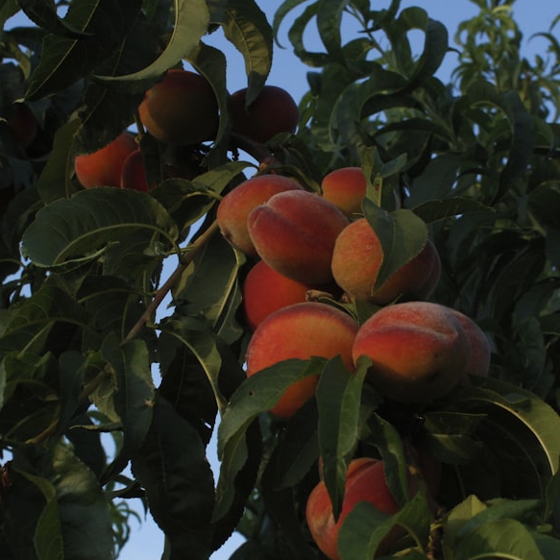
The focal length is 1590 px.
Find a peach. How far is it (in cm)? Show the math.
Location: (414, 351)
Endpoints: (355, 343), (468, 357)
Size in pixels = sqrt((468 - 355)^2 + (357 - 343)^2) = 114 px
Actual size: about 6.1 cm
Distance = focal length * actual size / size in pixels = 1590 * 6.1 / 114 = 85.1 cm
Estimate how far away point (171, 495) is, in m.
0.909
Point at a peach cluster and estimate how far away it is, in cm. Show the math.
Location: (351, 273)
Endpoints: (224, 196), (456, 384)
Size in pixels = sqrt((456 - 224)^2 + (384 - 196)^2) = 299 px
Actual size: about 17.4 cm
Distance = focal length * actual size / size in pixels = 1590 * 17.4 / 299 = 92.5 cm
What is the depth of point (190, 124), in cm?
113.8
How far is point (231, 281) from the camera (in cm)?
104.0
